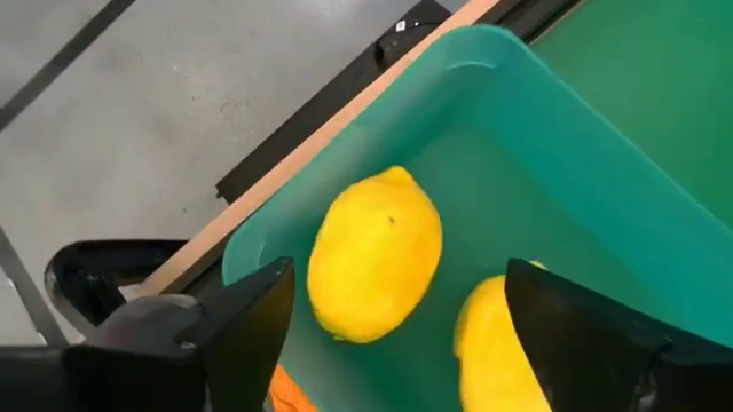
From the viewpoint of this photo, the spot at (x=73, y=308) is 17.0 cm away.
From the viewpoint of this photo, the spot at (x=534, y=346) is 9.0 cm away.
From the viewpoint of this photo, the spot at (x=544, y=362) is 8.5 cm away.
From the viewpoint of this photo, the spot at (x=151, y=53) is 128.6 cm away.
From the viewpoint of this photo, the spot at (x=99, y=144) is 129.1 cm away.
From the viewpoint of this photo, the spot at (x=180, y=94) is 125.1 cm away.
